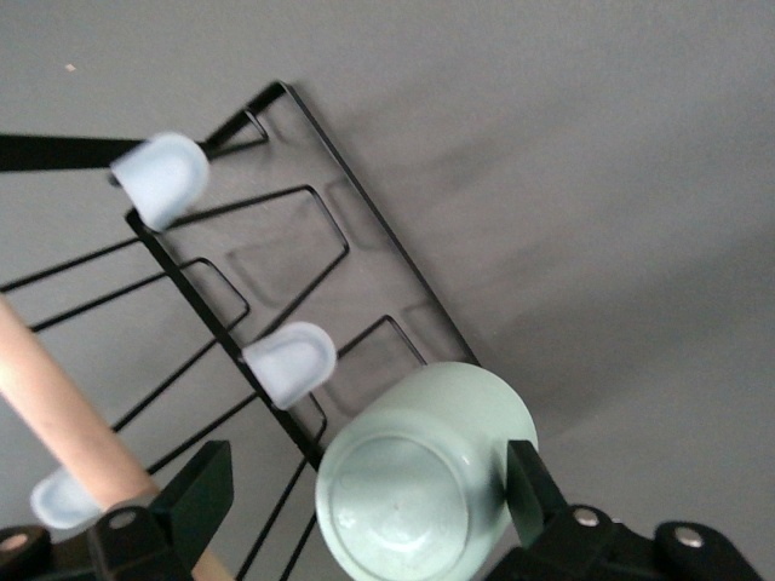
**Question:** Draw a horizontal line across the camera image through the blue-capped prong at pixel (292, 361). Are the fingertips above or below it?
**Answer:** The fingertips appear below the blue-capped prong at pixel (292, 361) in the camera image.

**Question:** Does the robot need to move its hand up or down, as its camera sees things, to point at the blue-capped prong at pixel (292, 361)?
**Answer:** The gripper should go up.

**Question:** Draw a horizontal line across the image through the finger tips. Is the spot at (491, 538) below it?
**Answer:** Yes.

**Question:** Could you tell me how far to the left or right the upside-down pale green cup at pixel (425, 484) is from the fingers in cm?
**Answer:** 2.1 centimetres to the right or so.

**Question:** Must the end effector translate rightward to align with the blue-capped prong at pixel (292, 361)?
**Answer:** No.

